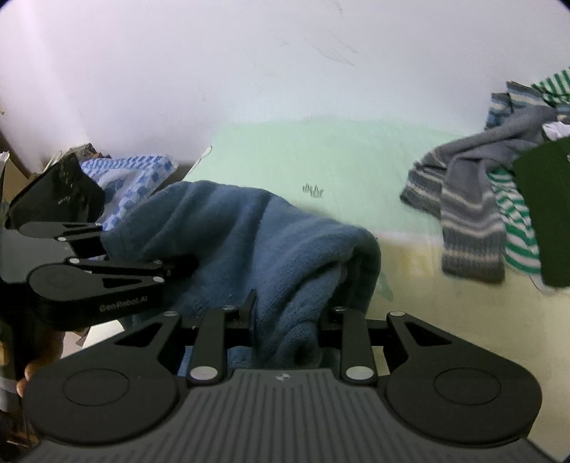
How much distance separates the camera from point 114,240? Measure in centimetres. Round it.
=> 16 centimetres
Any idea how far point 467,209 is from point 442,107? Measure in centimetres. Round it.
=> 19 centimetres
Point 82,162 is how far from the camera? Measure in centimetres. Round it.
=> 69 centimetres
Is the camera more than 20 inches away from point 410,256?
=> no
